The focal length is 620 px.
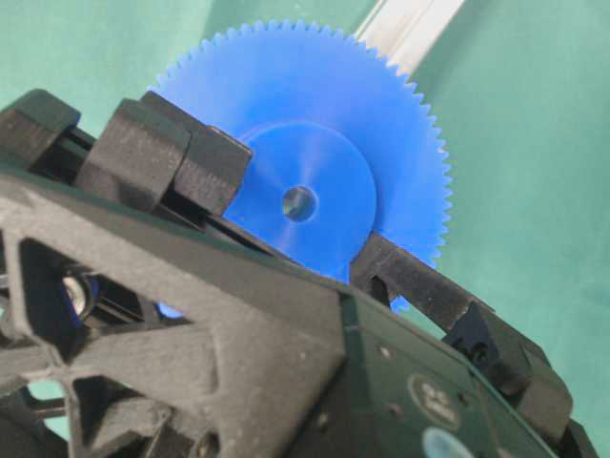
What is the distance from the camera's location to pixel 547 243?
289mm

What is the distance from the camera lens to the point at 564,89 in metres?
0.277

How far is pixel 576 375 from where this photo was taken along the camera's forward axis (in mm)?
300

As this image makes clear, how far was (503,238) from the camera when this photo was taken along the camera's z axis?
28.8cm

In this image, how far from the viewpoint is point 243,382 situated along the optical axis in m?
0.088

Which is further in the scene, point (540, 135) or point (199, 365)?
point (540, 135)

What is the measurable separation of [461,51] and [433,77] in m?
0.017

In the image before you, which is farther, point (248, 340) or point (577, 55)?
point (577, 55)

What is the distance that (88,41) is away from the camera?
10.51 inches

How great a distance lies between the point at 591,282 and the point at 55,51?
265mm

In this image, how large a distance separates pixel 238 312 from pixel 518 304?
23.5cm

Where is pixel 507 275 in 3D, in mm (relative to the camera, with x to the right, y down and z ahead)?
(97, 18, 291)

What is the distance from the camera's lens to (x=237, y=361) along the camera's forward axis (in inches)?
3.49

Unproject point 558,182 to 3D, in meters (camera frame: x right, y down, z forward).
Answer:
(0.118, -0.025, 0.285)

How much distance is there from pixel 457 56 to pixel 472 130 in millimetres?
33

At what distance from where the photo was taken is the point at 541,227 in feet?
0.944

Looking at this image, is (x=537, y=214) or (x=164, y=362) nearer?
(x=164, y=362)

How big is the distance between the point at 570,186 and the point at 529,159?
0.076ft

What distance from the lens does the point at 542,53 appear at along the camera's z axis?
0.274 metres

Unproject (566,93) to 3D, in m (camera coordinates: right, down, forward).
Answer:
(0.119, -0.065, 0.278)

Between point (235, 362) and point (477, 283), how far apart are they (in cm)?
22.1
